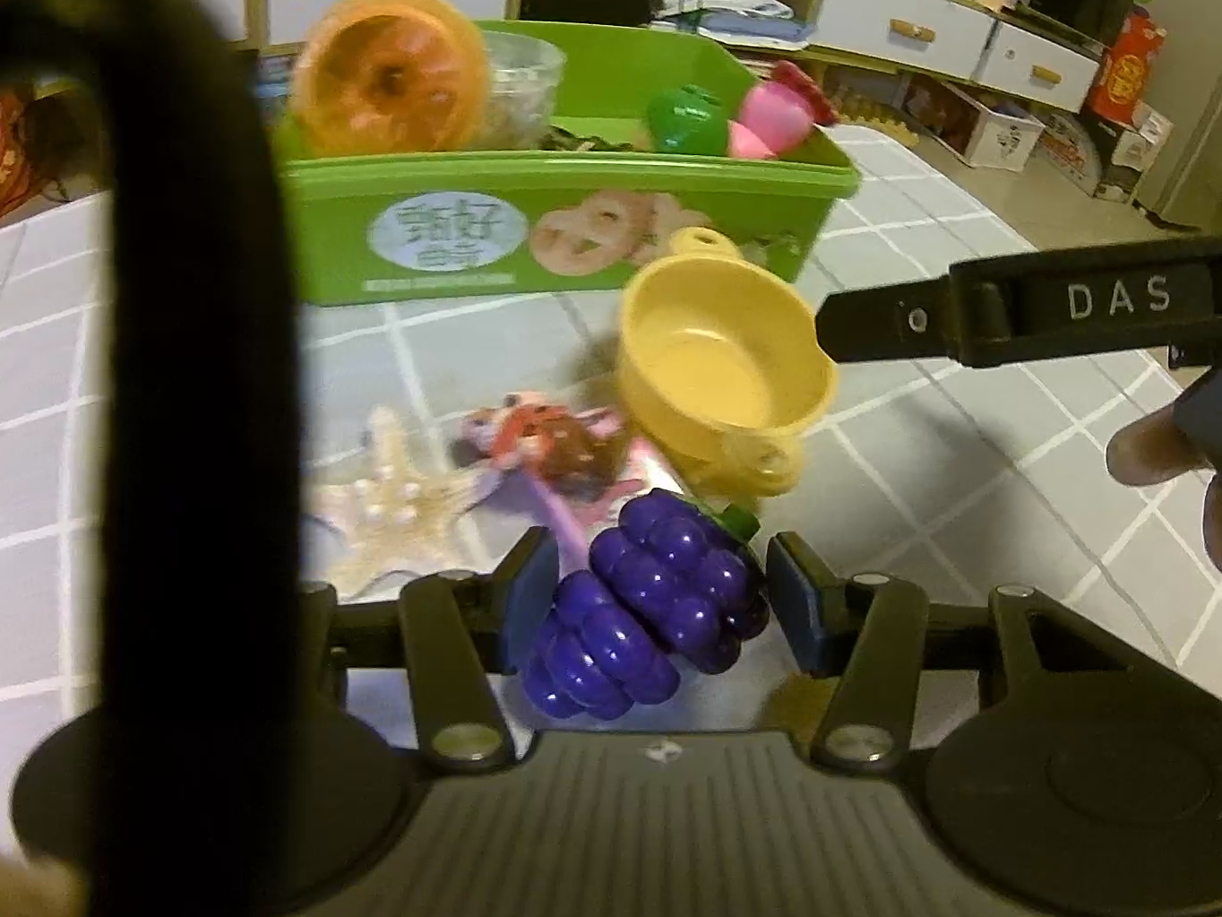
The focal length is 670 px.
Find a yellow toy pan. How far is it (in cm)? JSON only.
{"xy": [726, 376], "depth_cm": 25.5}
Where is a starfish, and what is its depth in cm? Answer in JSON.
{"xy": [397, 513], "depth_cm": 18.7}
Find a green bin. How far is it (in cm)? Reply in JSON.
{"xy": [457, 221], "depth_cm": 24.0}
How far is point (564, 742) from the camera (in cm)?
6.1
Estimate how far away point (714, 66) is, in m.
0.397
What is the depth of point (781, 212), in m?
0.284
